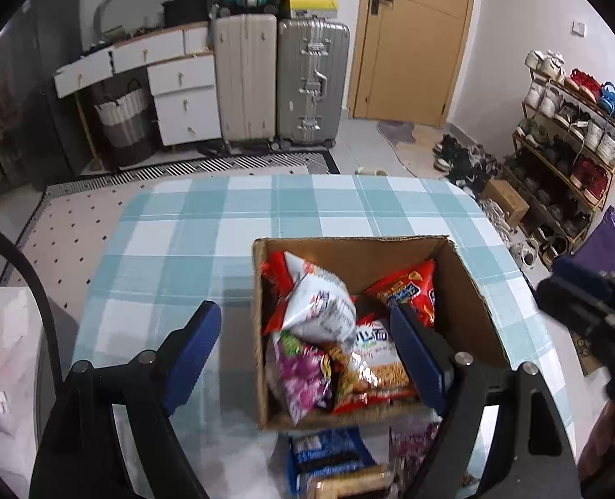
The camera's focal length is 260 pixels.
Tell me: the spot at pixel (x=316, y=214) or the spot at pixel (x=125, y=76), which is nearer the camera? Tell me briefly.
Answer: The spot at pixel (x=316, y=214), it seems.
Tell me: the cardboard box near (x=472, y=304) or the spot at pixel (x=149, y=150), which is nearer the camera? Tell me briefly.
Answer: The cardboard box near (x=472, y=304), it seems.
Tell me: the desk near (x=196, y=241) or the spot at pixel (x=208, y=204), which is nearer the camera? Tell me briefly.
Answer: The desk near (x=196, y=241), it seems.
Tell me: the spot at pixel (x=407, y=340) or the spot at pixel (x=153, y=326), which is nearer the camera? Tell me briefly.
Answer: The spot at pixel (x=407, y=340), it seems.
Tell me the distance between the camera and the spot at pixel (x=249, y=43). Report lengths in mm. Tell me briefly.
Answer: I'd say 1038 mm.
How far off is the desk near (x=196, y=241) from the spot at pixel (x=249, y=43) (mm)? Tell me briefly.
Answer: About 1283 mm.
